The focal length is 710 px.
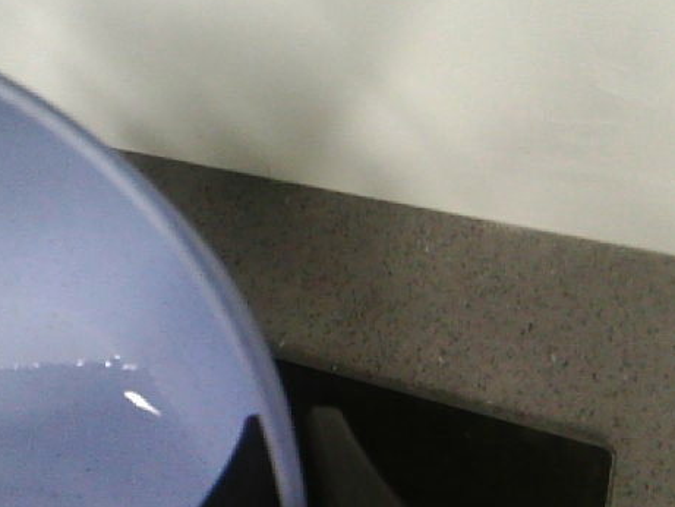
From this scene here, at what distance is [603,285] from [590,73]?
114mm

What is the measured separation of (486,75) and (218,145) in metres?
0.160

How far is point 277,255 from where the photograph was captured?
397 millimetres

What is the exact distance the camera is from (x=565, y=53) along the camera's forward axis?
296mm

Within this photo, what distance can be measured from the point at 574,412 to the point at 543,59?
158 mm

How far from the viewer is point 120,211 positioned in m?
0.130

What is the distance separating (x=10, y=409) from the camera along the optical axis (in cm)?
15.1

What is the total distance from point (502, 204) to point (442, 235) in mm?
35

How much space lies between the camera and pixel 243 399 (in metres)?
0.128

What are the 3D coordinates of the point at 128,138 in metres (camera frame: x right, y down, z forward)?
(-0.123, -0.067, 0.417)

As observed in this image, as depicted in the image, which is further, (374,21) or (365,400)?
(365,400)

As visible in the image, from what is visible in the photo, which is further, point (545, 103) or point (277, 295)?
point (277, 295)

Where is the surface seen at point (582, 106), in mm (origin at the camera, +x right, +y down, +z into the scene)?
(104, -63, 317)

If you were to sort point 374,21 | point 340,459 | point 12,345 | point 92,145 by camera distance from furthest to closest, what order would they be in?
point 374,21, point 12,345, point 92,145, point 340,459

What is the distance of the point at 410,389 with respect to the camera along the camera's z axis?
347mm

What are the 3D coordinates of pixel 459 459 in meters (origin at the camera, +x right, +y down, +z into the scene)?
(0.054, 0.092, 0.322)

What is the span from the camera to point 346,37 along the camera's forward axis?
314 millimetres

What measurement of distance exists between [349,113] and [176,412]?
0.237 meters

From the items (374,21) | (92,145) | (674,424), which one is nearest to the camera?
(92,145)

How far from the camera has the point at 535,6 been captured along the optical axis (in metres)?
0.282

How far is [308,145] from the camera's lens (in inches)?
15.15

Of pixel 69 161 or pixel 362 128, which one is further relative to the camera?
pixel 362 128

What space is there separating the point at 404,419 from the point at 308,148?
0.497 ft
